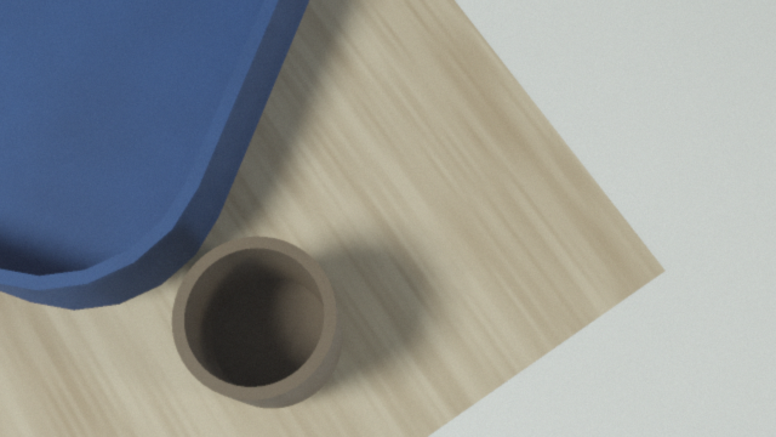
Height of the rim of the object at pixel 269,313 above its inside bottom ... 1.5 inches
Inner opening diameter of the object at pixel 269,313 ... 1.6 inches
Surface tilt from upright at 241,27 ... 90 deg
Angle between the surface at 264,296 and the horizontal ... 0 deg
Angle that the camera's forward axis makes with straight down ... 16 deg
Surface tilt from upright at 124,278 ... 0 deg
